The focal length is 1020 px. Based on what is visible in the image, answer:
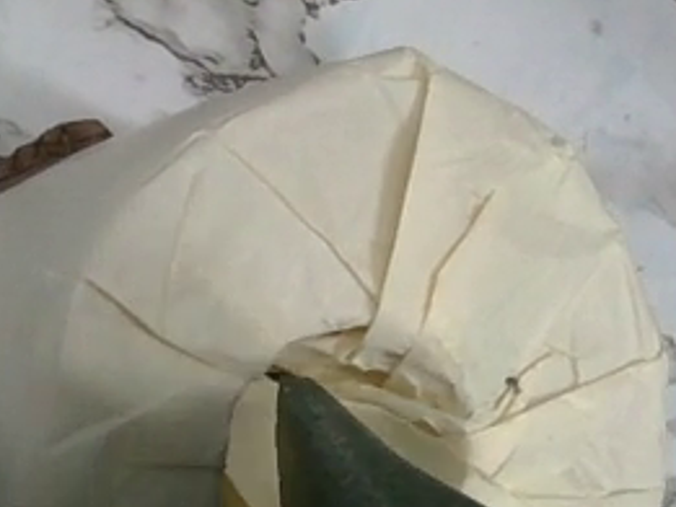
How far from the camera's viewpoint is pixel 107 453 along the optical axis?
0.122 meters

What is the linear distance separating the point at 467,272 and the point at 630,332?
31 millimetres

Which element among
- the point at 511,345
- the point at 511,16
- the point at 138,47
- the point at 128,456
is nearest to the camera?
the point at 128,456

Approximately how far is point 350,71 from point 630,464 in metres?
0.074

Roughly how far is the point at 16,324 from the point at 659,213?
238 mm

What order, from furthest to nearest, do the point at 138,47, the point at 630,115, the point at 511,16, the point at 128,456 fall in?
1. the point at 630,115
2. the point at 511,16
3. the point at 138,47
4. the point at 128,456

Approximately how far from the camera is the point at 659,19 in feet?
1.056

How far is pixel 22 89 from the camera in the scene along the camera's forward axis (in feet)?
0.751

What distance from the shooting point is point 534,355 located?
155mm

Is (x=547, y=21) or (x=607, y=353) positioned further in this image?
(x=547, y=21)

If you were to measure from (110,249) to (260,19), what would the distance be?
14.8 cm

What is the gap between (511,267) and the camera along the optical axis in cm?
15.4

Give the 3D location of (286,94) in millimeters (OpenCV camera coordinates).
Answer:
(-7, -21, 137)

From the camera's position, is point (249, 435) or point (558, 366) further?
point (558, 366)

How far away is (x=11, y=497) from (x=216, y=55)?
0.155 m

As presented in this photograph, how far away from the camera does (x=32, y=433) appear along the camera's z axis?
0.120 m

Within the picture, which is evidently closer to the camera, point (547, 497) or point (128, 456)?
point (128, 456)

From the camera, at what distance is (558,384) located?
0.157m

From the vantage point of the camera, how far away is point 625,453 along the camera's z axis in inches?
6.43

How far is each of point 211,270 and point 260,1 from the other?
0.144 metres

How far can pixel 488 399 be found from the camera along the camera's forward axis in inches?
5.99

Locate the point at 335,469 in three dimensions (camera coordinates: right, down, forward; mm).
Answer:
(-1, 22, 107)

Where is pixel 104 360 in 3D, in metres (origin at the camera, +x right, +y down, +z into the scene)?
(-0.029, 0.013, 0.122)
